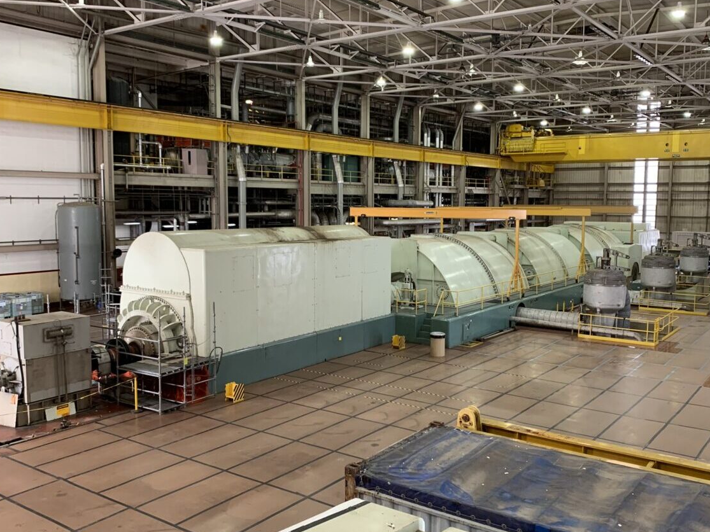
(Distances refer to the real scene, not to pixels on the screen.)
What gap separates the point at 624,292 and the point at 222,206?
1511cm

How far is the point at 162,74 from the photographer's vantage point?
27007mm

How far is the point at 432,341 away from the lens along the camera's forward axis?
1582 cm

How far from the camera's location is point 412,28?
1920cm

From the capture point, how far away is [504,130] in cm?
4226

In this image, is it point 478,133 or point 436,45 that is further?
point 478,133

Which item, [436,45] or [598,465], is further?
[436,45]

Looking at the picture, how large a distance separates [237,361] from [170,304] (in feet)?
5.74

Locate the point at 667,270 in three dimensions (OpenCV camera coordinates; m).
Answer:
(12.36, 0.16, 24.54)

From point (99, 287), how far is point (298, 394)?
11756 millimetres

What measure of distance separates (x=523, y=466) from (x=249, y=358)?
28.6ft

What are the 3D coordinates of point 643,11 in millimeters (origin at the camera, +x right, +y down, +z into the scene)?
(10129, -8954, 21776)

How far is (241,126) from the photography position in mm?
25195

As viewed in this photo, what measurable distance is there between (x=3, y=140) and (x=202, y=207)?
27.0 ft

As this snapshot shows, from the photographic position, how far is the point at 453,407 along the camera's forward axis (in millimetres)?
11807

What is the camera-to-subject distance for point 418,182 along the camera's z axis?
36.2m

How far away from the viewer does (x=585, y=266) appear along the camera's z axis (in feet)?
85.1

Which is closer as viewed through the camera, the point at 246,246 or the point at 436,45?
the point at 246,246

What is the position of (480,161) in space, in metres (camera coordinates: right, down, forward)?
(8.05, -6.68, 40.00)

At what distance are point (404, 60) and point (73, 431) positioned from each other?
73.9ft

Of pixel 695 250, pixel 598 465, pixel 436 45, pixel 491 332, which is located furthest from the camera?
pixel 695 250

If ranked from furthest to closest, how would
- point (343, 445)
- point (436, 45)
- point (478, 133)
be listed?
point (478, 133), point (436, 45), point (343, 445)

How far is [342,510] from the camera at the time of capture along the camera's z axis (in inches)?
140
